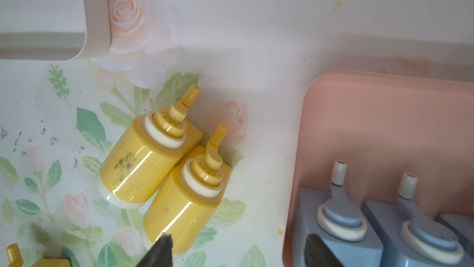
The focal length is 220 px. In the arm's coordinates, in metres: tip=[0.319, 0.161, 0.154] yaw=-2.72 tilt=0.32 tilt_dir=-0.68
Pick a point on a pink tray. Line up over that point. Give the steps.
Pink tray: at (464, 134)
Going straight down, the gripper lands at: (260, 142)
Offset right in the picture ≈ 0.186 m
Offset up in the picture ≈ 0.016 m
Picture right, in the arm's axes = (cos(yaw), sin(yaw)) = (cos(-2.72), sin(-2.72)) = (-0.912, -0.409)
Picture up, in the arm's axes = (-sin(yaw), cos(yaw)) = (0.409, -0.912)
Move = offset right * picture right + offset up * picture up = 0.186 * (-0.912, -0.409) + 0.016 * (0.409, -0.912) = (-0.163, -0.091) m
Target = tip + move = (0.319, 0.161) + (-0.163, -0.091) = (0.156, 0.070) m
Length of the move = sqrt((-0.163)^2 + (-0.091)^2) = 0.187 m
Lined up before moving (within 0.02 m)? 0.187 >= 0.02, so no
